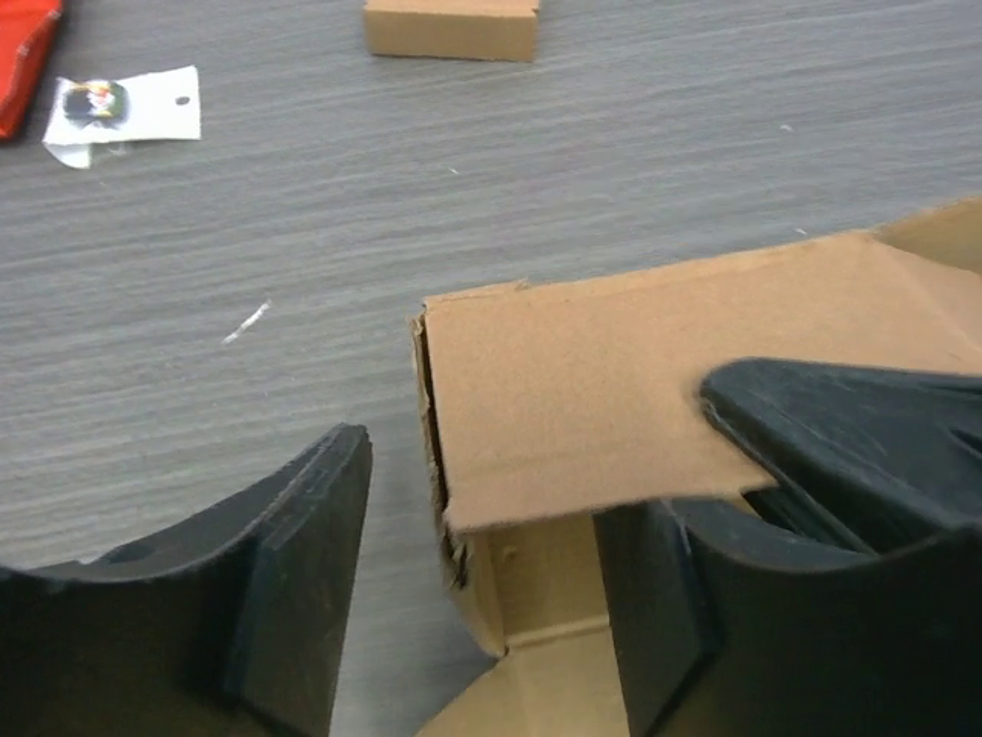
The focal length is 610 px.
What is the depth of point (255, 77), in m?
0.303
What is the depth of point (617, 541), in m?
0.125
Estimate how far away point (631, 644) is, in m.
0.114
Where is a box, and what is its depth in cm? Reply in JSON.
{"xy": [441, 29], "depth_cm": 28.5}
